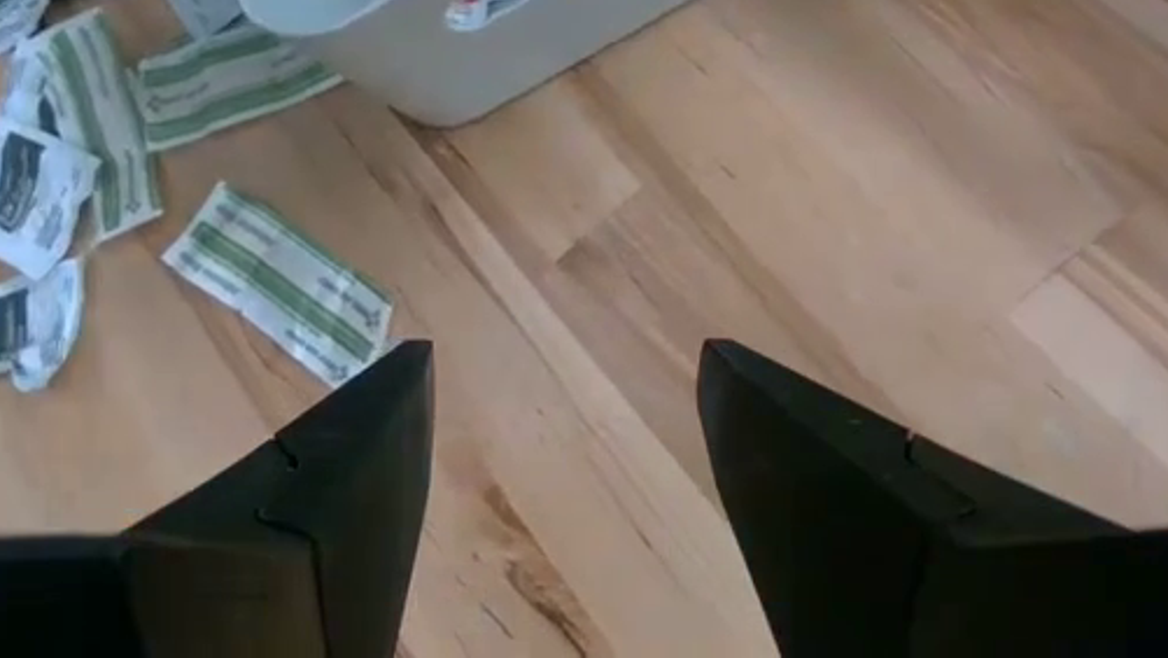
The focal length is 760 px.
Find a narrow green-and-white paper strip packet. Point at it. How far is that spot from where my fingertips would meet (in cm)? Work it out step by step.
Where the fingertips would meet: at (579, 366), depth ≈ 10.9 cm
Narrow green-and-white paper strip packet: at (241, 253), depth ≈ 24.8 cm
Forward = object depth - fingertip depth = 24.8 - 10.9 = 13.9 cm
Right of the fingertips ≈ -9.8 cm
Down from the fingertips ≈ -1.3 cm
Distance = √(forward² + right² + down²) = √(13.9² + (-9.8)² + (-1.3)²) = 17.1 cm
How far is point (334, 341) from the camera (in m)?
0.237
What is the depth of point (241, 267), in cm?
24.8
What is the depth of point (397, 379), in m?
0.090
